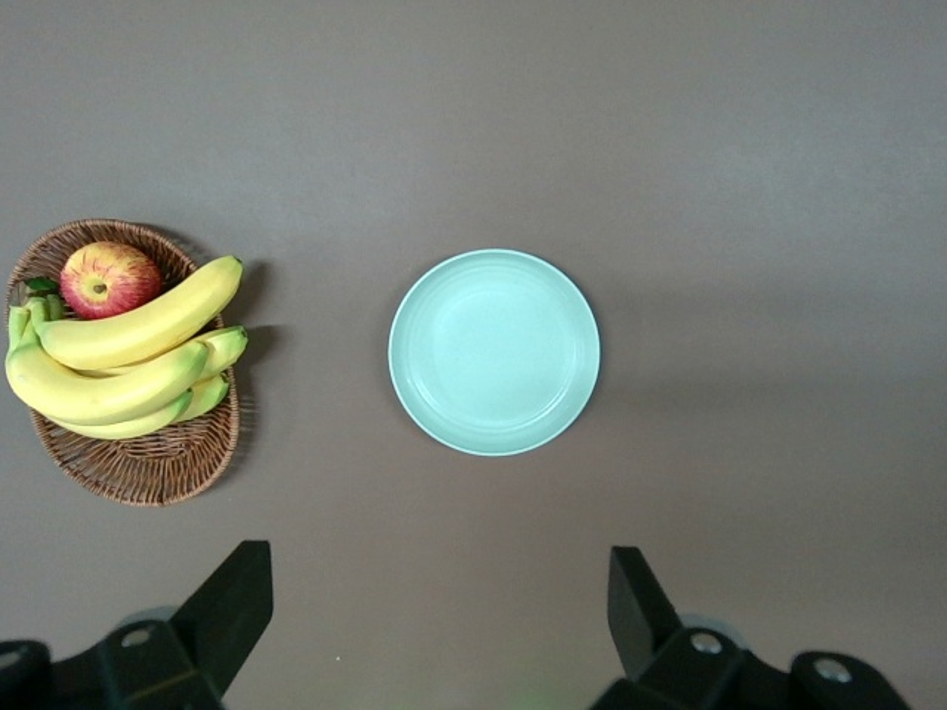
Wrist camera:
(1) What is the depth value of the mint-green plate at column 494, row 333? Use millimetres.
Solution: 558 millimetres
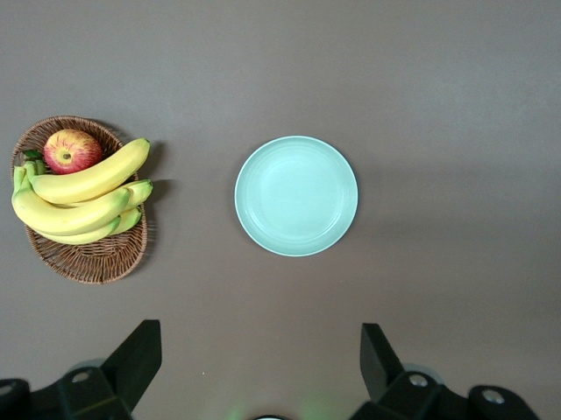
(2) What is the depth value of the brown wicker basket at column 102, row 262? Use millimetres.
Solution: 595 millimetres
